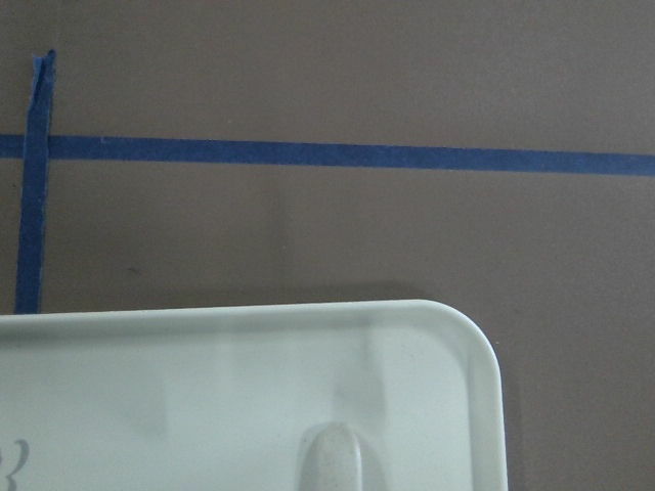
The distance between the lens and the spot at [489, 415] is 196 mm.
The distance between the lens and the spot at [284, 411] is 191 mm.
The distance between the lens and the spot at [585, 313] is 209 mm.
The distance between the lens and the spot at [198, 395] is 189 mm.
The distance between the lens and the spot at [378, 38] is 211 mm.
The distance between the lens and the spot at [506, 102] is 214 mm.
